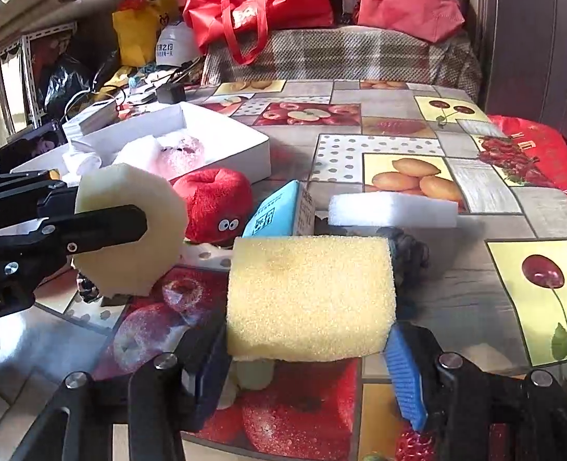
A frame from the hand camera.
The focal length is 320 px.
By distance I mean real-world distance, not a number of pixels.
Compute the norm of the vector from pixel (77, 359) to pixel (427, 129).
18.8 inches

How far off is pixel (278, 276) from whoever took this picture?
4.3 inches

is there a yellow sponge here
yes

